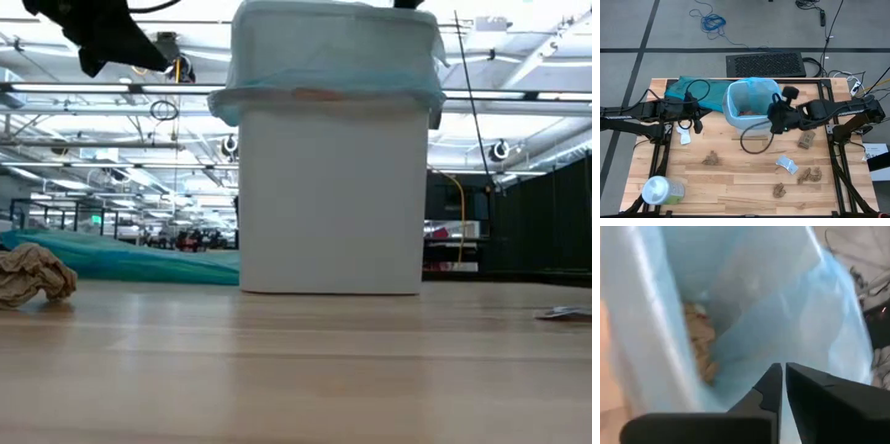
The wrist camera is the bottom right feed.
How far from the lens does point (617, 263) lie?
121 mm

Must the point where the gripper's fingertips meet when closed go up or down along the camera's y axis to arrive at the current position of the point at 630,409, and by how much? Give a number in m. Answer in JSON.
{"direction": "down", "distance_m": 0.099}

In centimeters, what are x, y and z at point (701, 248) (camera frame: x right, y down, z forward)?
(-5.1, -10.4, 24.1)

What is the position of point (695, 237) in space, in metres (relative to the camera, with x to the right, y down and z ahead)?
(-0.055, -0.108, 0.223)

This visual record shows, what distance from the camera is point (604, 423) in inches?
12.06

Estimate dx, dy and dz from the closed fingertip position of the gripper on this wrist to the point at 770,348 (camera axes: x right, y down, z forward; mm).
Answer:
(11, -2, 137)

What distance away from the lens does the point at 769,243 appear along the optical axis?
242mm

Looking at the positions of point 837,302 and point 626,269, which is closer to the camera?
point 626,269

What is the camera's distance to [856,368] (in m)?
0.178

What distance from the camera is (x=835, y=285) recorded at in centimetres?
19.5

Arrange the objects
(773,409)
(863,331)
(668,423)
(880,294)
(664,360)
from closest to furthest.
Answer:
(668,423), (773,409), (664,360), (863,331), (880,294)

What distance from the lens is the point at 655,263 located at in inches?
4.47

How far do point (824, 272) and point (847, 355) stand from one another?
9.2 cm

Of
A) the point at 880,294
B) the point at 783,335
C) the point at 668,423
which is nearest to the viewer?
the point at 668,423

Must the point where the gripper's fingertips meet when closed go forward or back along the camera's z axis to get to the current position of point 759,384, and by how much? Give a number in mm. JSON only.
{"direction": "back", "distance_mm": 30}

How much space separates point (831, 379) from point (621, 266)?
0.126 metres

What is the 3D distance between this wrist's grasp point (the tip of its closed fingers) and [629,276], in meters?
0.099

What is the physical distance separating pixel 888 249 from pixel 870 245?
0.369 metres

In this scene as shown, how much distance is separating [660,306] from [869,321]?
2.625 m

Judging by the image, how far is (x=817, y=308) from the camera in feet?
0.655

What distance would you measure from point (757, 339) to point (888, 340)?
2.403 meters

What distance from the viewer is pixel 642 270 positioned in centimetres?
10.6

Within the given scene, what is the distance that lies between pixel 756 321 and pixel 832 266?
0.113 metres

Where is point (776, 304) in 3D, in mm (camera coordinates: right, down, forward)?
(38, -37, 232)

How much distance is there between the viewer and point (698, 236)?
0.731 ft

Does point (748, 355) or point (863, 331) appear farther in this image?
point (748, 355)

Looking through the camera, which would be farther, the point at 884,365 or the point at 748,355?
the point at 884,365
